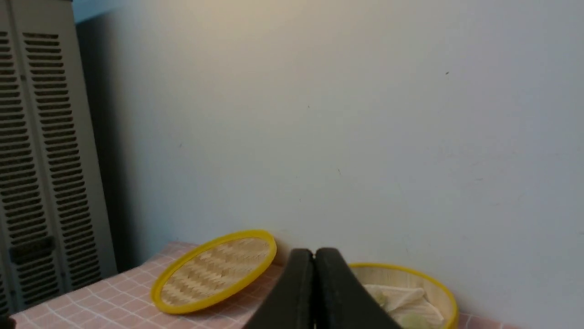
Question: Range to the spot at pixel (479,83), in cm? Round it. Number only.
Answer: 60

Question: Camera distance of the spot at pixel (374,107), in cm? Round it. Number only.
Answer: 70

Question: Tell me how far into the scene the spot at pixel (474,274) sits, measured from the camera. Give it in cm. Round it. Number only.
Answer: 67

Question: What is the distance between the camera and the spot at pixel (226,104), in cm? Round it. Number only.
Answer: 91

